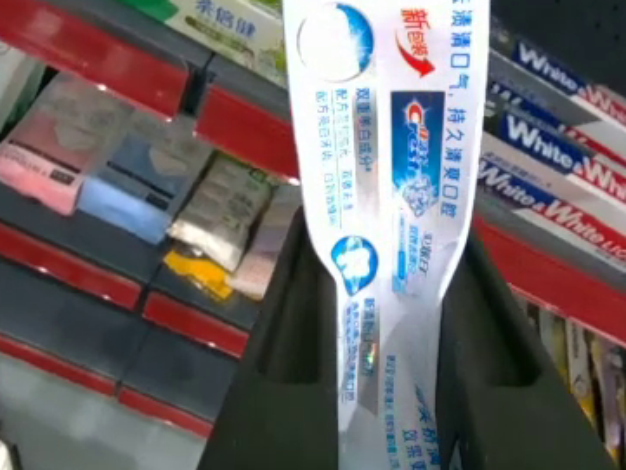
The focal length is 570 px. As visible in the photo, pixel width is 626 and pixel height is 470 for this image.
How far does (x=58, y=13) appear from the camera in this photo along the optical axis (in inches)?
14.76

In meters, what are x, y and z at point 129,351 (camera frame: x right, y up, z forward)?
(-0.346, -0.218, 1.069)

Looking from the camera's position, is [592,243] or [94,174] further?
[94,174]

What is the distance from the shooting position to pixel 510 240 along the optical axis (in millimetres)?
415

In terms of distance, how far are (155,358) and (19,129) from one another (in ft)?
1.666

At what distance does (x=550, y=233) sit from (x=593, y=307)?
71mm

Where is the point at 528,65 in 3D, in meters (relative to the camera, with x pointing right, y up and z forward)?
(0.161, 0.128, 0.428)

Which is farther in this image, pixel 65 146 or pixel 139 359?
pixel 139 359

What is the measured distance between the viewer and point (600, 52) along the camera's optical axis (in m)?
0.589

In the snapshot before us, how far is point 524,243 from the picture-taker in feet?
1.368

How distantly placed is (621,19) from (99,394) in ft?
3.517

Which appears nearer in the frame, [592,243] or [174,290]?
[592,243]

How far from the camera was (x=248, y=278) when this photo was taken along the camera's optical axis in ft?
2.435

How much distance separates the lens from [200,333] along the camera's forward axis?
0.764 metres

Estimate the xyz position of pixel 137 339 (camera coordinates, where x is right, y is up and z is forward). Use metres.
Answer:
(-0.334, -0.197, 1.081)

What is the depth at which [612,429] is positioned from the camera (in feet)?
2.740

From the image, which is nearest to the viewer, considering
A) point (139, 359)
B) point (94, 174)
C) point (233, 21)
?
point (233, 21)

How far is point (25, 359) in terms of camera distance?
1.072 metres

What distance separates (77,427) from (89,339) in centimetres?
19.3

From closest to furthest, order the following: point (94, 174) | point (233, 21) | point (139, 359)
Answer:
point (233, 21) → point (94, 174) → point (139, 359)

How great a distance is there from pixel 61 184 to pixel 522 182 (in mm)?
571

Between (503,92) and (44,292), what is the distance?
0.927m

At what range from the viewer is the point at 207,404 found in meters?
1.070
